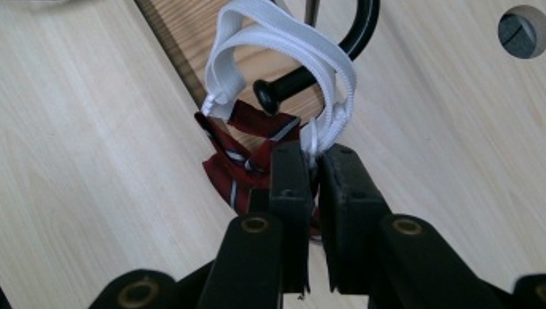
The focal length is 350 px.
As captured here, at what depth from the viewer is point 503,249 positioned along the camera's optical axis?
0.310 metres

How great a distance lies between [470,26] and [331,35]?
128 millimetres

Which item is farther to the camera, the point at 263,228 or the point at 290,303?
the point at 290,303

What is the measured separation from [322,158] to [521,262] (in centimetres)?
31.0

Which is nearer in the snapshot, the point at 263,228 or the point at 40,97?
the point at 263,228

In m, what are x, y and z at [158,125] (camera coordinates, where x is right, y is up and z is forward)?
(-0.101, 0.026, 0.307)

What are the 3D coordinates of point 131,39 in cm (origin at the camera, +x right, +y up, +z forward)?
(-12.7, 10.3, 30.6)

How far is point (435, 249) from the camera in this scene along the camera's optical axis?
0.206 ft

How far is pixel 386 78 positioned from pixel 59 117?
11.55 inches

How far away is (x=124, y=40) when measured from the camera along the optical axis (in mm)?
306

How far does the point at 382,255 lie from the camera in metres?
0.068

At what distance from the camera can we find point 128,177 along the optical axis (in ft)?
1.006

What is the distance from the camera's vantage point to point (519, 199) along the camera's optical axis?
309mm

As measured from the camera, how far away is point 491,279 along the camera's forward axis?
0.310 meters

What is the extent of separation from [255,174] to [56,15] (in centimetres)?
23.0

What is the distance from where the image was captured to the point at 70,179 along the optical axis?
0.306 metres

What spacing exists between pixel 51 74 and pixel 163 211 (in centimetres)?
15.8

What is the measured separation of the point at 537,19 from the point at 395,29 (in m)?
0.136

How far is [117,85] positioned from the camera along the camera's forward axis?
306 millimetres

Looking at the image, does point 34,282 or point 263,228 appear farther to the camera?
point 34,282

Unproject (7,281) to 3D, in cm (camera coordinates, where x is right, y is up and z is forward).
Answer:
(-23.2, -11.0, 30.6)
